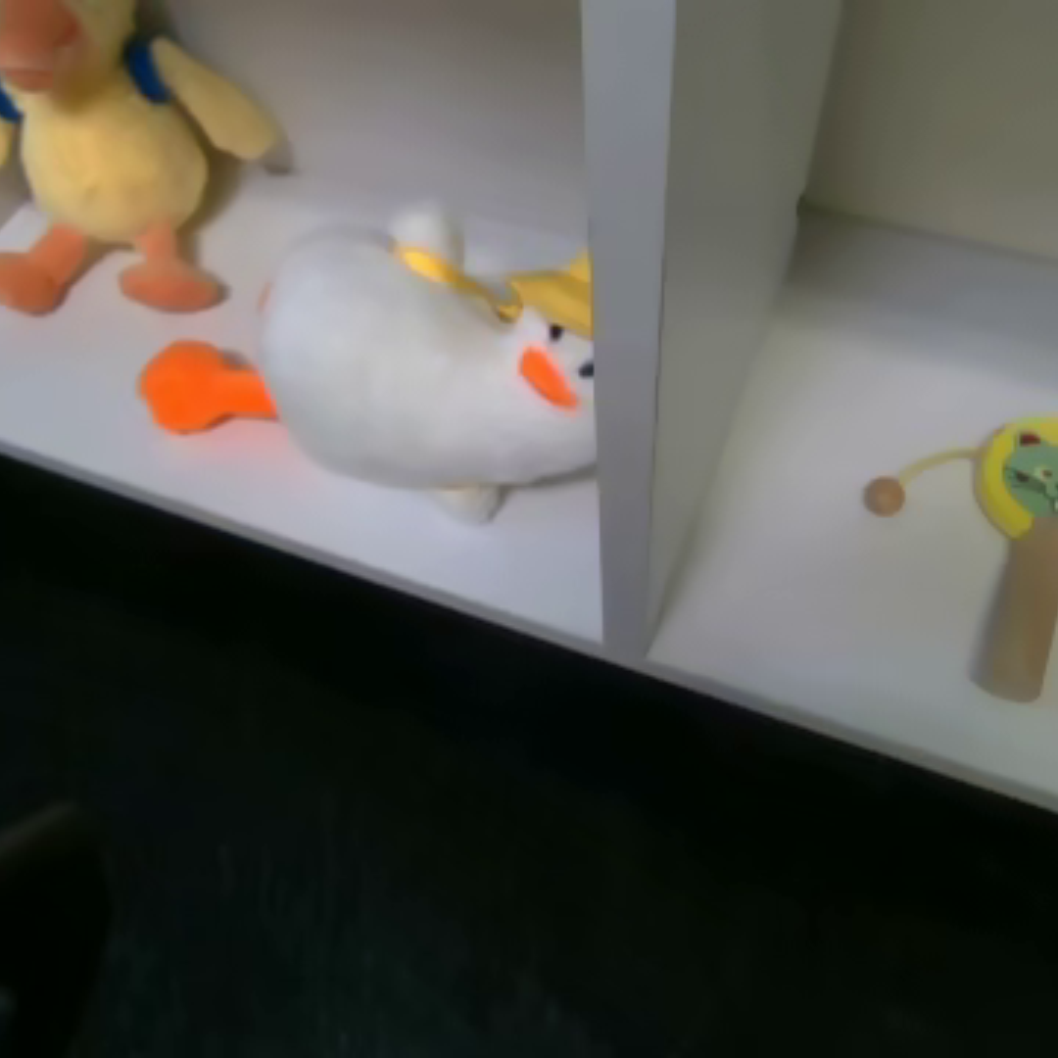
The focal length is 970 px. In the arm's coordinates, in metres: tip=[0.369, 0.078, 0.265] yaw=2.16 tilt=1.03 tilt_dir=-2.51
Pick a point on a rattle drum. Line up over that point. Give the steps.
Rattle drum: at (1044, 530)
Spot straight below the gripper: (609, 1019)
Error right in the picture ≈ 0.135 m
Error up in the picture ≈ 0.132 m
Picture right, in the arm's axes = (cos(yaw), sin(yaw)) = (cos(2.16), sin(2.16)) = (-0.556, 0.831)
Picture up, in the arm's axes = (-sin(yaw), cos(yaw)) = (-0.831, -0.556)
Move = error right × picture right + error up × picture up = 0.135 × (-0.556, 0.831) + 0.132 × (-0.831, -0.556) = (-0.185, 0.039) m
Goal = tip + move = (0.369, 0.078) + (-0.185, 0.039) = (0.184, 0.117) m
Length of the move = √((-0.185)² + 0.039²) = 0.189 m
Already lined up (within 0.02 m)? 0.189 ≥ 0.02, so no
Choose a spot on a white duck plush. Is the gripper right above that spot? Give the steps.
White duck plush: at (424, 371)
Spot straight below the gripper: (609, 1019)
Error right in the picture ≈ -0.051 m
Error up in the picture ≈ 0.153 m
Picture right, in the arm's axes = (cos(yaw), sin(yaw)) = (cos(2.16), sin(2.16)) = (-0.556, 0.831)
Picture up, in the arm's axes = (-sin(yaw), cos(yaw)) = (-0.831, -0.556)
Move = error right × picture right + error up × picture up = -0.051 × (-0.556, 0.831) + 0.153 × (-0.831, -0.556) = (-0.099, -0.127) m
Goal = tip + move = (0.369, 0.078) + (-0.099, -0.127) = (0.270, -0.049) m
Length of the move = √((-0.099)² + (-0.127)²) = 0.161 m
Lined up (within 0.02 m)? 0.161 ≥ 0.02, so no
